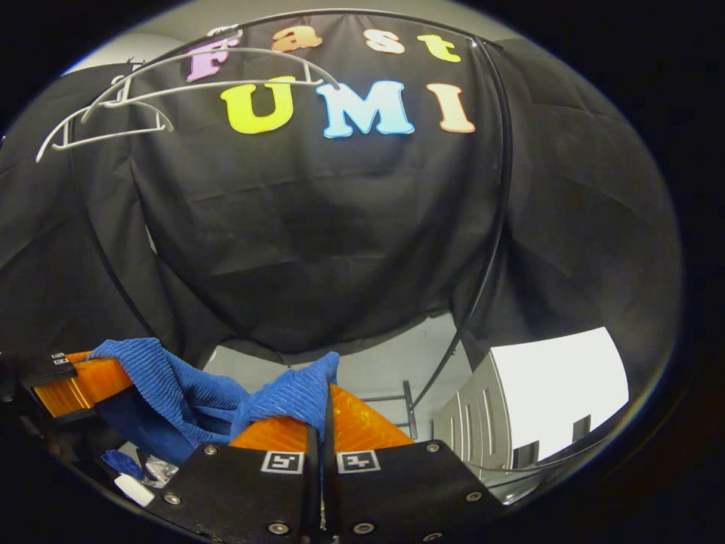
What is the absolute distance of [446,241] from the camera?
44.38 inches

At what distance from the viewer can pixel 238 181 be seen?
838 millimetres

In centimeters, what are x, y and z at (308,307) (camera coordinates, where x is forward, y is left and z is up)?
(124.0, 28.1, -21.1)

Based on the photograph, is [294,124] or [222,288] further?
[222,288]

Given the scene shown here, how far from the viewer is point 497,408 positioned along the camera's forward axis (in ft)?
1.24

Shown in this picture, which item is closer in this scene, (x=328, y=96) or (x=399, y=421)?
(x=328, y=96)

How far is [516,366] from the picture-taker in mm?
431

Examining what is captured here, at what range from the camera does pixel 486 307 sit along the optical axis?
48.35 inches

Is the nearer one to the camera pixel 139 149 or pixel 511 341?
pixel 139 149

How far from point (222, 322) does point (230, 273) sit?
0.47 metres

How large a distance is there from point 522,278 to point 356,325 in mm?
947

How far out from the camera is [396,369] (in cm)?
122.2

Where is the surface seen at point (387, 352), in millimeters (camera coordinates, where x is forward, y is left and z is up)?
(1326, -159, -520)

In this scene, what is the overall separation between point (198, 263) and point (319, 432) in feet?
3.97

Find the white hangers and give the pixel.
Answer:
(183, 91)

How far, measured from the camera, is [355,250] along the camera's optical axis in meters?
1.08

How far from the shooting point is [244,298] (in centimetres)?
115.5

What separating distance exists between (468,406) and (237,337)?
4.513 ft
